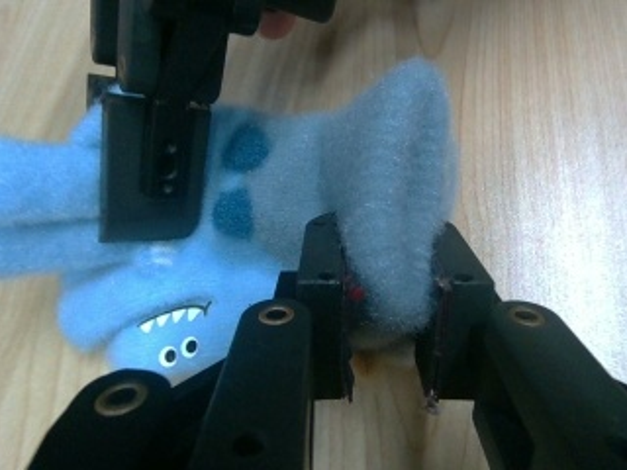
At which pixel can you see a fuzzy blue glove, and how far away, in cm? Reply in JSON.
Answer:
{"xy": [383, 128], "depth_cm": 8.6}

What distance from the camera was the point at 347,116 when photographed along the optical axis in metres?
0.096

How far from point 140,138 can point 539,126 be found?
4.60 inches

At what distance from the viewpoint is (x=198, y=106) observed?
0.311 ft

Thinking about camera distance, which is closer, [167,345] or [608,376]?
[608,376]

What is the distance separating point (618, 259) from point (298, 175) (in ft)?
0.292

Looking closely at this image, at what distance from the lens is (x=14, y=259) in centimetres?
11.1

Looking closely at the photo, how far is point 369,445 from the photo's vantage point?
10.8cm

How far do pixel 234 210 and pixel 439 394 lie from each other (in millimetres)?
60

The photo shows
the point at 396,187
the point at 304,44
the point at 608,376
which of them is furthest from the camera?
the point at 304,44

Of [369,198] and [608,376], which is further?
[369,198]

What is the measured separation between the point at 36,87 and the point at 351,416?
0.201 meters

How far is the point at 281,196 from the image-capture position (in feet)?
0.327

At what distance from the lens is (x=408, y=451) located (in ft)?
0.346

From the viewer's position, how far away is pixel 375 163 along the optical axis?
8.5 centimetres

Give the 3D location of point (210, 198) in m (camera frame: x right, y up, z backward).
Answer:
(-0.024, 0.009, -0.103)

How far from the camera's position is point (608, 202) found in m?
0.117

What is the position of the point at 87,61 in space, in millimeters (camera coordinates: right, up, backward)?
(-103, 80, -200)
